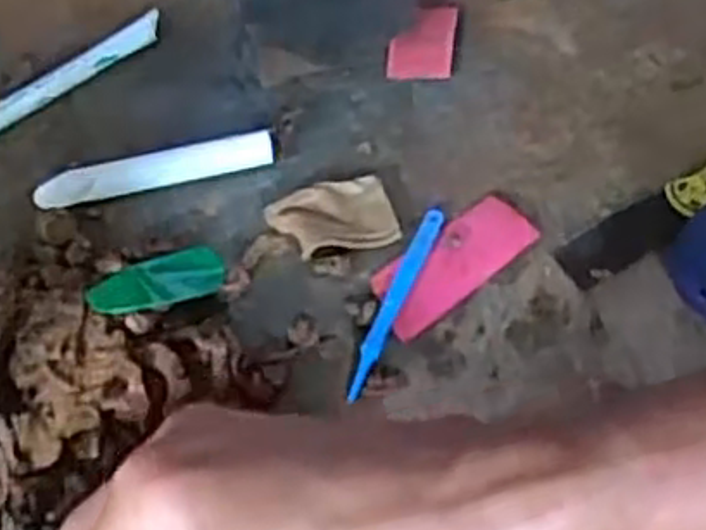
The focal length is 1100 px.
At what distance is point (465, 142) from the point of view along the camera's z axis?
2.361 feet

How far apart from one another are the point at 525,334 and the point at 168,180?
24.4 cm

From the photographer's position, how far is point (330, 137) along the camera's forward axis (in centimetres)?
72.3

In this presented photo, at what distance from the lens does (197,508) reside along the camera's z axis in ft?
0.987

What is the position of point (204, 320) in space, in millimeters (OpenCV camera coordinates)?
(-82, 30, 628)

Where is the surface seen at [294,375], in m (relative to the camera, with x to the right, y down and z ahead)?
(-0.032, 0.061, 0.630)

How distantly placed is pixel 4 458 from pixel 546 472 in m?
0.373

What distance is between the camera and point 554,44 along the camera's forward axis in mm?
766

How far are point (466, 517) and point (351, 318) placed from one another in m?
0.351

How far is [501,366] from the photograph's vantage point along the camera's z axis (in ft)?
2.088

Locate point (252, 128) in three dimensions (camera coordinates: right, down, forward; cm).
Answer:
(-6.5, -8.9, 71.3)

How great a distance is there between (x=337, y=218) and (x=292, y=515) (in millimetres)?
395

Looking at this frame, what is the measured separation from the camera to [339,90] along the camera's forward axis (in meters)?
0.744

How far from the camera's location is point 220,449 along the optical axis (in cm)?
31.5

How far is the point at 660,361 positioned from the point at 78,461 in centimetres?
32.6

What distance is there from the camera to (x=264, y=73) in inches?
29.46

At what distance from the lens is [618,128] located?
724 mm
